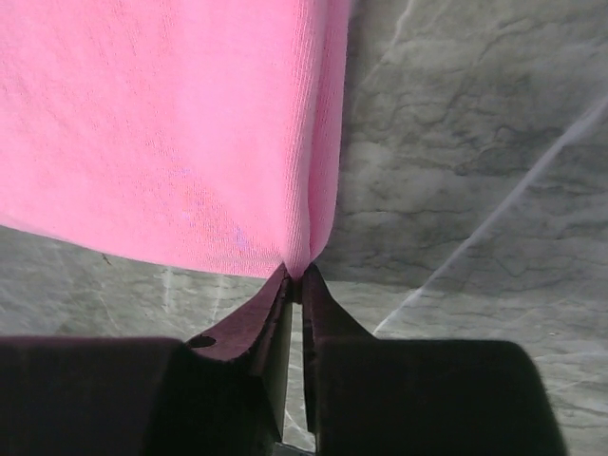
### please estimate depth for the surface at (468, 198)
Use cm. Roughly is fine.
~11 cm

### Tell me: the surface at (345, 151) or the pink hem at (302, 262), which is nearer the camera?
the surface at (345, 151)

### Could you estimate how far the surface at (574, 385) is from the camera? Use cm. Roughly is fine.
~15 cm

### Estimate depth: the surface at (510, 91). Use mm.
~83 mm

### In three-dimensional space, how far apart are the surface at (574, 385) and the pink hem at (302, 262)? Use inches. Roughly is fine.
~5 in

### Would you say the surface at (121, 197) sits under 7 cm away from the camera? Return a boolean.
false

